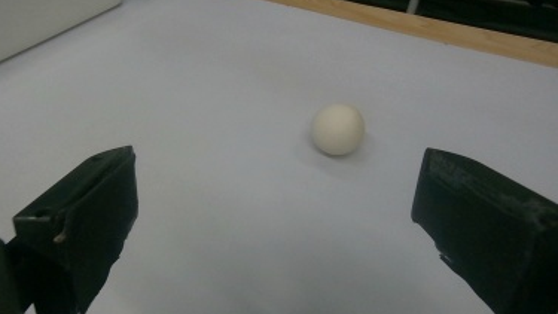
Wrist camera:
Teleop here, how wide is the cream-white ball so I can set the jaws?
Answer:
It's about 3.7 centimeters across.
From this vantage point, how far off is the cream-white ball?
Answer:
I'd say 23.7 centimeters.
